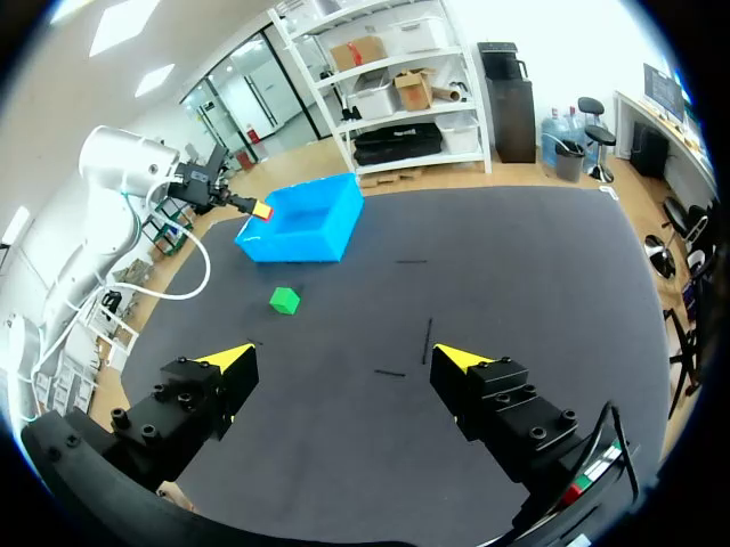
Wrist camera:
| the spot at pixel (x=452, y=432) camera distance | 182 mm |
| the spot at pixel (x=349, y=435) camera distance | 217 mm |
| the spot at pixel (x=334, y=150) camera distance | 2806 mm |
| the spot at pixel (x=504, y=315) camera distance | 238 mm |
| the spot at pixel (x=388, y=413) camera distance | 222 mm |
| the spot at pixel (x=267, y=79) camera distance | 2806 mm |
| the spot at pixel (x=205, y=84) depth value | 2825 mm |
